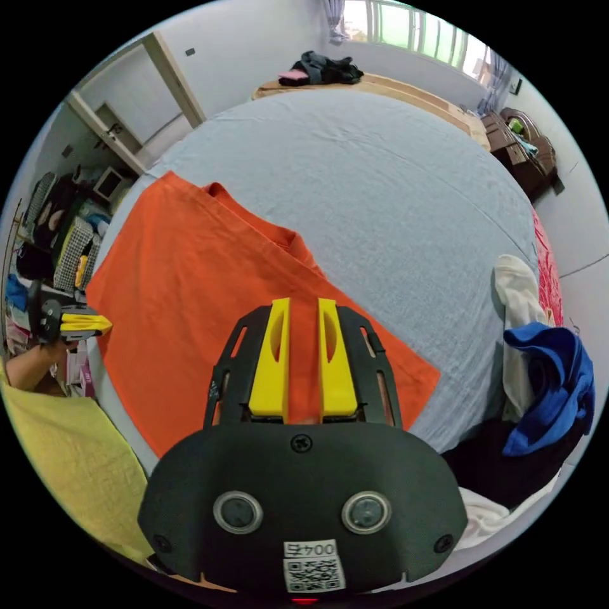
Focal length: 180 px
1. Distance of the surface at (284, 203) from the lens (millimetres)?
262
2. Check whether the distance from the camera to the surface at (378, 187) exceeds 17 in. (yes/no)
No.
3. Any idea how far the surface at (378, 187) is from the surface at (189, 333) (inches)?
15.8
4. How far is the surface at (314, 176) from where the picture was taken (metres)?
0.268
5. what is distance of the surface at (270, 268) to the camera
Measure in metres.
0.235
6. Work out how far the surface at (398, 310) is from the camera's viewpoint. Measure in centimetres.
22.1
